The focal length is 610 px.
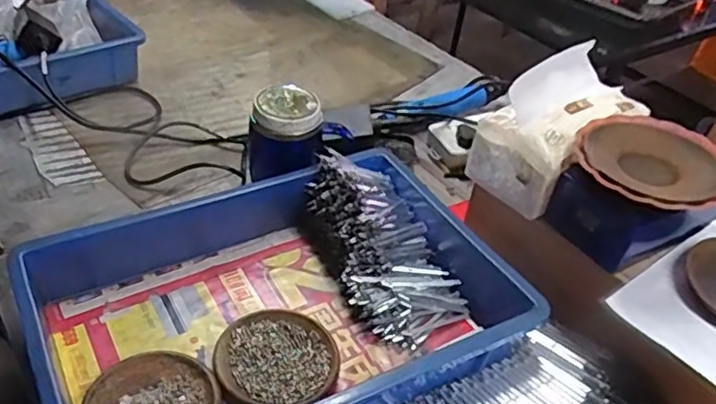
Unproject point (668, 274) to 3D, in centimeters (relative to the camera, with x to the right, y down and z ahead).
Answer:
(27.8, 6.7, 57.6)

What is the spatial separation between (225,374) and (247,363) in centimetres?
2.4

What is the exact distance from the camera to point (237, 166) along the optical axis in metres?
0.795

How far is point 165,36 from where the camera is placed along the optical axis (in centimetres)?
103.8

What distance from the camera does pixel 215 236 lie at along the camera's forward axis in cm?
65.2

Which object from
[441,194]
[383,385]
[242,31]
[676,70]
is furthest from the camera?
[676,70]

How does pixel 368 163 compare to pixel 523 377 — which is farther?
pixel 368 163

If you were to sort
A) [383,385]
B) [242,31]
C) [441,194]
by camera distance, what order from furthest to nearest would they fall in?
[242,31], [441,194], [383,385]

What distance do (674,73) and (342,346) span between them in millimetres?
2293

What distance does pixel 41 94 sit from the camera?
817 millimetres

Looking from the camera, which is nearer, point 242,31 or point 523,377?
point 523,377

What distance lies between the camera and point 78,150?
78.6 centimetres

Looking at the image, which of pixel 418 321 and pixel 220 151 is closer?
pixel 418 321

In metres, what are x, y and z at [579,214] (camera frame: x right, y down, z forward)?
(0.204, 0.013, 0.592)

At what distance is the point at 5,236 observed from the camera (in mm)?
647

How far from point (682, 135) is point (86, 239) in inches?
22.67

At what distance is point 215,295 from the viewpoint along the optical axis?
0.621 meters

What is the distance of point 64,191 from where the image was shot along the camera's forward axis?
71.6cm

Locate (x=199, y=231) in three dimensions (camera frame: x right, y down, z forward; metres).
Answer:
(-0.173, 0.033, 0.639)

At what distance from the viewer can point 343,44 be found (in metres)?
1.066

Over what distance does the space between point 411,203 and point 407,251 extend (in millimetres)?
70

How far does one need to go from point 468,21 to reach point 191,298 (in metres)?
1.531

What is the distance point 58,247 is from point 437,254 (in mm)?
394
